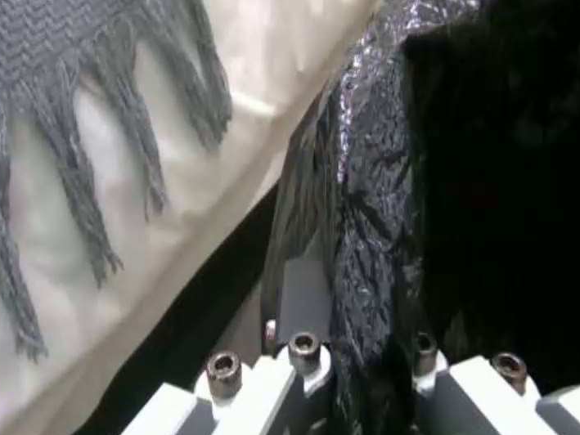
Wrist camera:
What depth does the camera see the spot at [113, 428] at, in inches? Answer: 13.1 inches
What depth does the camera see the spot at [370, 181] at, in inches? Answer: 4.1 inches
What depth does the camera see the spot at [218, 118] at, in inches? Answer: 13.3 inches
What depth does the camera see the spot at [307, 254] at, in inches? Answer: 4.9 inches
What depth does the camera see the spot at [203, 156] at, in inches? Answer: 12.9 inches
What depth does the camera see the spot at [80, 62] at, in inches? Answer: 10.5 inches
